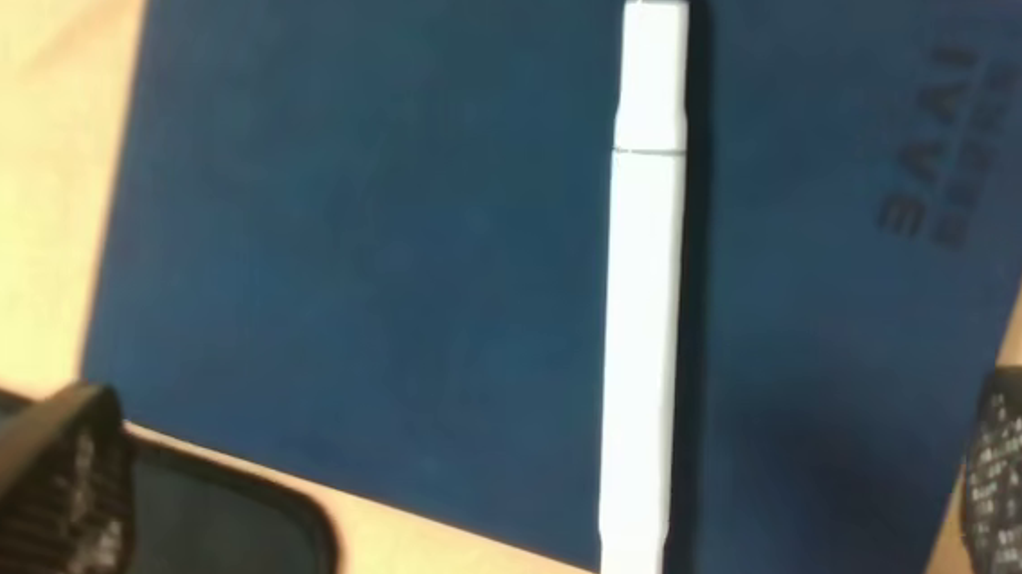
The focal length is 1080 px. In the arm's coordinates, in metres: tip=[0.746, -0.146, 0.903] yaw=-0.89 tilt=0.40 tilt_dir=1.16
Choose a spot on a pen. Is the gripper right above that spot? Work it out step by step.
Pen: pixel (646, 285)
Spot straight below the gripper: (625, 302)
Offset right in the image ≈ 0.005 m
Offset up in the image ≈ 0.004 m
Image right, in the arm's axes = (cos(yaw), sin(yaw)) = (cos(-0.89), sin(-0.89)) = (0.629, -0.777)
Image up, in the arm's axes = (-sin(yaw), cos(yaw)) = (0.777, 0.629)
Move = offset right × image right + offset up × image up = 0.005 × (0.629, -0.777) + 0.004 × (0.777, 0.629) = (0.006, -0.001) m
Goal = tip + move = (0.746, -0.146) + (0.006, -0.001) = (0.752, -0.147) m
Distance to move = √(0.006² + (-0.001)²) = 0.006 m
Lined up (within 0.02 m)? 0.006 < 0.02, so yes
